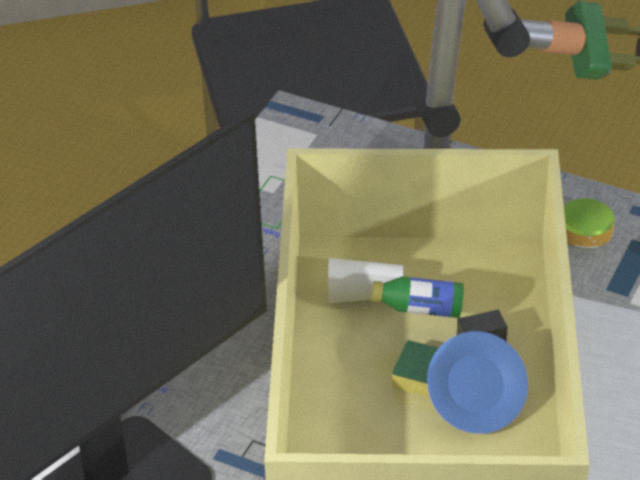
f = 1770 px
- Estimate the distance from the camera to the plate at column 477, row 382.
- 2.45 meters.
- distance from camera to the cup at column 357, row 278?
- 2.58 meters.
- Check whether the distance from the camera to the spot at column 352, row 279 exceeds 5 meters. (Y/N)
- N.
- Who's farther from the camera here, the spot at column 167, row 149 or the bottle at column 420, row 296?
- The spot at column 167, row 149.
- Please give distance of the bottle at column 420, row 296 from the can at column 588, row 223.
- 0.34 meters.
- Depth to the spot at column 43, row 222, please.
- 4.03 meters.
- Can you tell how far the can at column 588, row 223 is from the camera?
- 2.69 meters.
